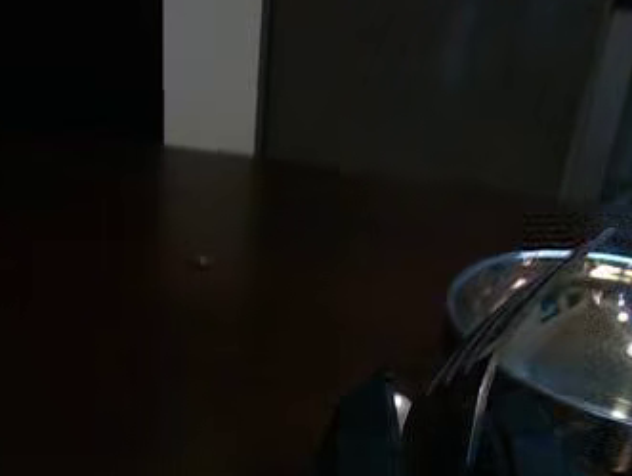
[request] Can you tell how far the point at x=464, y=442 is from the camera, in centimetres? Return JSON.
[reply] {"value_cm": 8.5}
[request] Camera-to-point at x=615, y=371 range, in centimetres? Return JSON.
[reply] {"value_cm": 35.5}
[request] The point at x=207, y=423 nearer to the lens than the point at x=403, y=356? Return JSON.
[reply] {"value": true}
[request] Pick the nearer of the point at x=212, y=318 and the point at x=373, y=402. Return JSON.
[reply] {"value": "point at x=373, y=402"}
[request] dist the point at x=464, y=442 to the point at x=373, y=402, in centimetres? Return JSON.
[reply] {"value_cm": 1.3}
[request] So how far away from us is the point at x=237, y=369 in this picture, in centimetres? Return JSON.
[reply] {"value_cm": 38.8}
